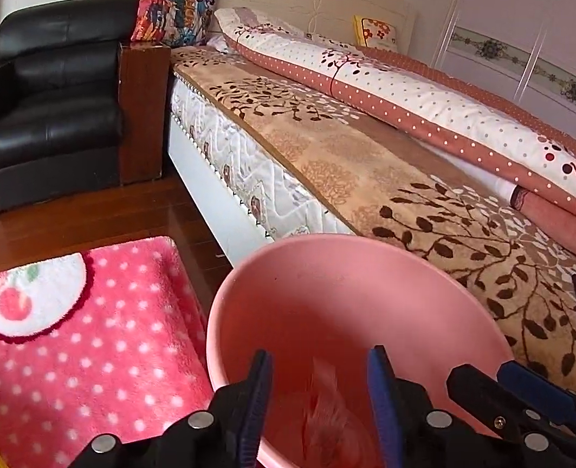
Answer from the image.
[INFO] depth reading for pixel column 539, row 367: 233 mm
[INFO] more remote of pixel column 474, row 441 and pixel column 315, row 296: pixel column 315, row 296
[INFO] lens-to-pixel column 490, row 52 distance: 2051 mm
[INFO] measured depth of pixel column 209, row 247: 1024 mm
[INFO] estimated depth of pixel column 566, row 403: 109 mm
